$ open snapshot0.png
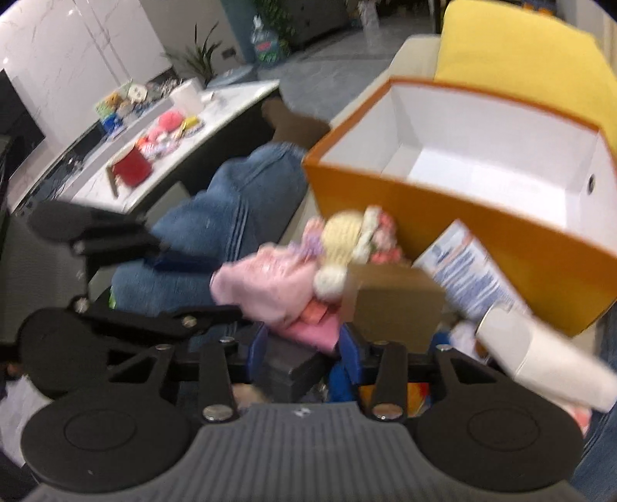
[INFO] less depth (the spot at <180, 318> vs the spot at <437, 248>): spot at <180, 318>
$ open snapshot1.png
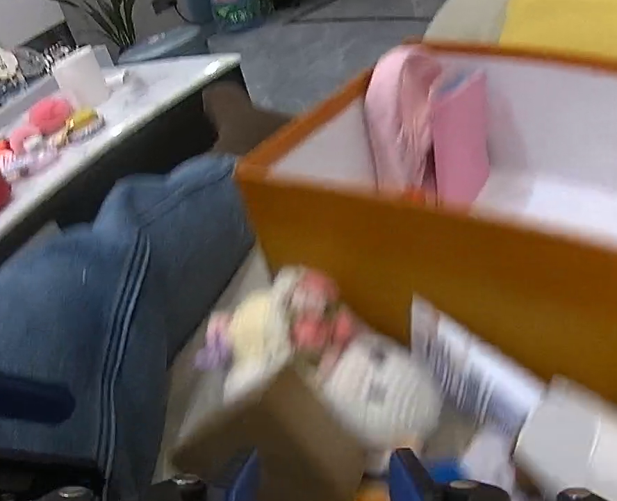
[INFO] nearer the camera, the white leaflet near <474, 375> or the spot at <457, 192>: white leaflet near <474, 375>
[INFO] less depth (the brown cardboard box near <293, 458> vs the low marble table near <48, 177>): brown cardboard box
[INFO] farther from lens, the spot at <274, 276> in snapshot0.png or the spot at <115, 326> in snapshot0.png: spot at <274, 276> in snapshot0.png
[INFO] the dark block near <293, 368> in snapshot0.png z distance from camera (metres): 0.198
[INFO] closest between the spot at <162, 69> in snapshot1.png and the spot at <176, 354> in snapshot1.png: spot at <176, 354> in snapshot1.png
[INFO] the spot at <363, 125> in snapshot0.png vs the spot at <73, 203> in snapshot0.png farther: spot at <363, 125> in snapshot0.png
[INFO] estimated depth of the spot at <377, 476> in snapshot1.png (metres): 0.197
